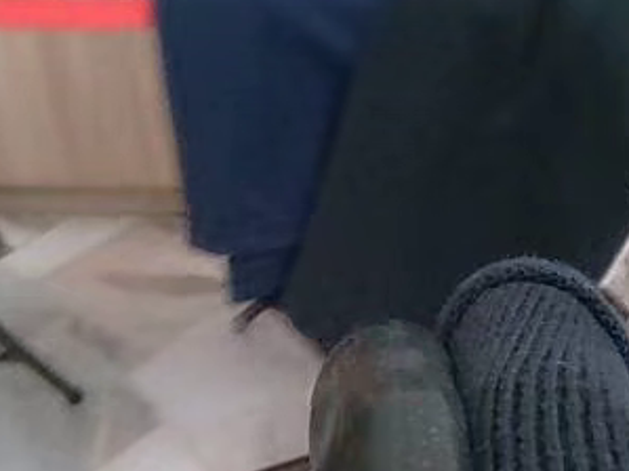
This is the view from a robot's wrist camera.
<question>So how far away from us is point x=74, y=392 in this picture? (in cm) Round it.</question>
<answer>Somewhere near 119 cm.</answer>
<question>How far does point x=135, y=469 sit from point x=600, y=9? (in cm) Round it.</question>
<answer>Roughly 89 cm.</answer>
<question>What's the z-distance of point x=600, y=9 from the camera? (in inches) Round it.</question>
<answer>About 14 in from the camera.</answer>
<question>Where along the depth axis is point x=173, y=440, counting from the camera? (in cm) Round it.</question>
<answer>The depth is 112 cm.</answer>
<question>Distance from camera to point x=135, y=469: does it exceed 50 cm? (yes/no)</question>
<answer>yes</answer>
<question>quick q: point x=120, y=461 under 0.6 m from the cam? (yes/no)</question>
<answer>no</answer>
